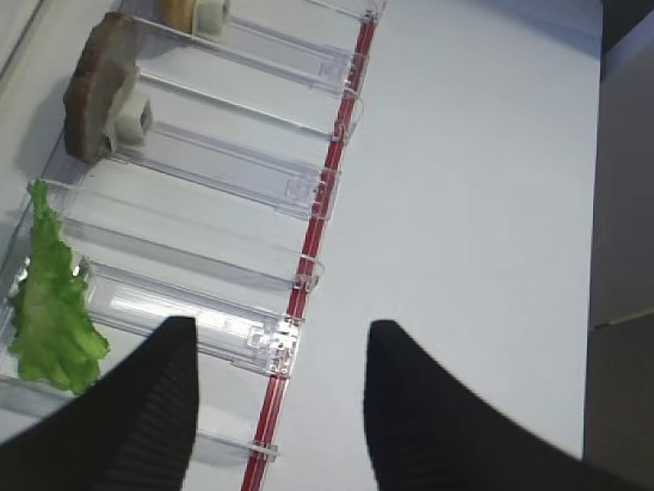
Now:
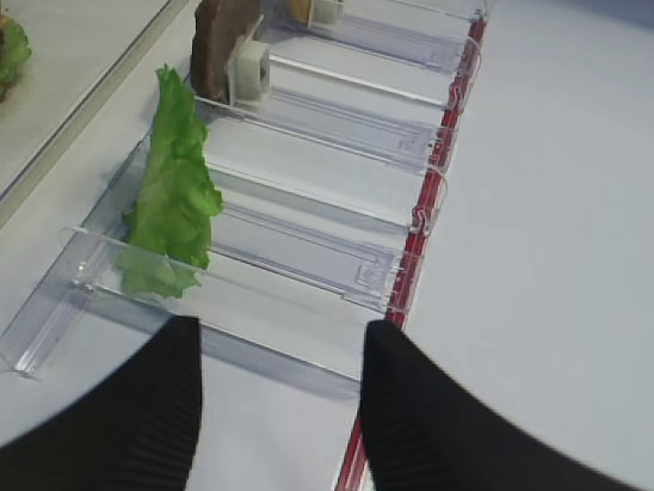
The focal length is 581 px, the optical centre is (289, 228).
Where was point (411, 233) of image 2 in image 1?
[294, 289]
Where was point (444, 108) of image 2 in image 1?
[330, 138]
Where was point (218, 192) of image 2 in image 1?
[104, 337]
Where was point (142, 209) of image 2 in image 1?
[29, 319]
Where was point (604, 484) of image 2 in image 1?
on the gripper
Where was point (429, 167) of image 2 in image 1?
[312, 216]
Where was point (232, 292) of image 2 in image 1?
hidden
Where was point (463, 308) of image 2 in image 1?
[336, 363]
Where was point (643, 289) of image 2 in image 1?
[486, 328]
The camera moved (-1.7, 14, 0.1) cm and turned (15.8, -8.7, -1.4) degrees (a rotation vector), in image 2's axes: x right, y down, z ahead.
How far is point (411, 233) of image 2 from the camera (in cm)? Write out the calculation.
Match in image 1: (294, 289)
Lens distortion: small
Corrected for the turn = (294, 289) rotated by (-15.8, 8.7, 1.4) degrees = (383, 464)
Disparity in y = 464 - 233 = 231 px
Pixels from centre = 464 - 228 = 236 px
Depth = (focal length · move down - pixels from centre · move ahead) / disparity = (581 · 14 - 236 · 0.1) / 231 = (8134 - 23.6) / 231 = 8110.4 / 231 = 35.1 cm
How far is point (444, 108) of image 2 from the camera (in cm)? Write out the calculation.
Match in image 1: (330, 138)
Lens distortion: small
Corrected for the turn = (330, 138) rotated by (-15.8, 8.7, 1.4) degrees = (421, 302)
Disparity in y = 302 - 108 = 194 px
Pixels from centre = 302 - 228 = 74 px
Depth = (focal length · move down - pixels from centre · move ahead) / disparity = (581 · 14 - 74 · 0.1) / 194 = (8134 - 7.4) / 194 = 8126.6 / 194 = 41.9 cm
